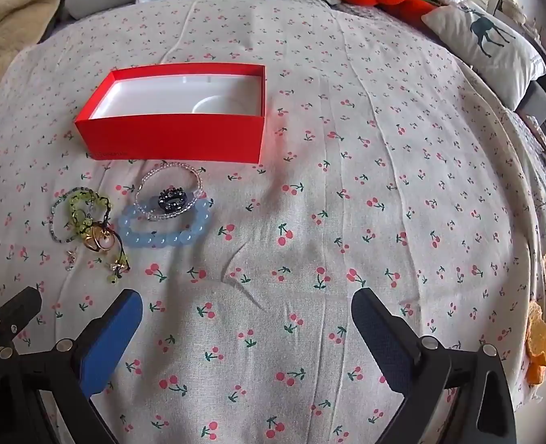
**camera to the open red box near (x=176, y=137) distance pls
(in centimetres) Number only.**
19.3

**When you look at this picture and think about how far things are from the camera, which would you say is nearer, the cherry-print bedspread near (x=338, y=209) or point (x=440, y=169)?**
cherry-print bedspread near (x=338, y=209)

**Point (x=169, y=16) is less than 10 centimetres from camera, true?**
No

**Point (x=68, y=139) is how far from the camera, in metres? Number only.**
0.210

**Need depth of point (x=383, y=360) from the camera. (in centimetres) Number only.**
7.5

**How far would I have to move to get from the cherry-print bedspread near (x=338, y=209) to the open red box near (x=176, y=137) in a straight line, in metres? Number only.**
0.153

